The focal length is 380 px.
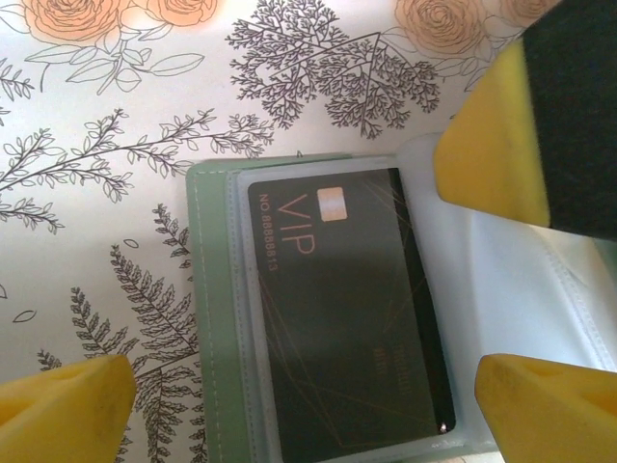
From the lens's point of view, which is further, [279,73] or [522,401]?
[279,73]

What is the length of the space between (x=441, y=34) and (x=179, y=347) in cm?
15.8

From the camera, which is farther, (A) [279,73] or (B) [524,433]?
(A) [279,73]

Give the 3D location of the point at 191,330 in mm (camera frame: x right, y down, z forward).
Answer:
(-39, 32, 122)

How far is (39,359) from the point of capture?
11.6cm

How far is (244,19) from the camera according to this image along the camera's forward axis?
0.149 meters

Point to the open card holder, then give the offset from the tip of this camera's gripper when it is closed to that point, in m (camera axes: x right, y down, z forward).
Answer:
[207,319], offset (-0.034, -0.007, 0.022)

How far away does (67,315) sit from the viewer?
4.71 inches

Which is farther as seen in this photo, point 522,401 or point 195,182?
point 195,182

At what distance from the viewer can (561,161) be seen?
65mm

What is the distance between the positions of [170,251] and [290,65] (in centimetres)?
8.4

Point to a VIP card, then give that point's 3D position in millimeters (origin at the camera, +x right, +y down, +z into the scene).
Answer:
(347,319), at (11, 27, 117)

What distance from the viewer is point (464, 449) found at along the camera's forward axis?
11.7cm

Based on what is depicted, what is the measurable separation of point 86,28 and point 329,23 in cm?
9.5

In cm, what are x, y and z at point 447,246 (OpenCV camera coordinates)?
(4.5, 0.5, 12.3)

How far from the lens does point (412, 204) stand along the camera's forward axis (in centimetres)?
12.6

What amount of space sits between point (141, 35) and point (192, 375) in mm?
128

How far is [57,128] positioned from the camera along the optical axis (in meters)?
0.133

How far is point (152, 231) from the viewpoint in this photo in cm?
12.8
